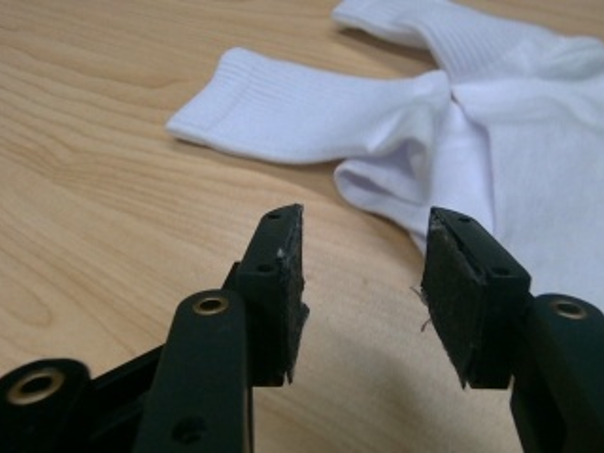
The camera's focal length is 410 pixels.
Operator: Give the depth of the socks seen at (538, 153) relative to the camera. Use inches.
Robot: 5.7 inches.
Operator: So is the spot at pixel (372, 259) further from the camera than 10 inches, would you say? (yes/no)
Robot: No.
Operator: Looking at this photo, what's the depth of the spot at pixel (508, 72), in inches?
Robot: 7.7 inches.
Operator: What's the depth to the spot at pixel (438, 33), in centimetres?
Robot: 19.7 centimetres.
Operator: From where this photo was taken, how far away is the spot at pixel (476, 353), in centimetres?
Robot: 7.2 centimetres.
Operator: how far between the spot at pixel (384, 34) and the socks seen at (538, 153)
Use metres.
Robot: 0.115 metres.
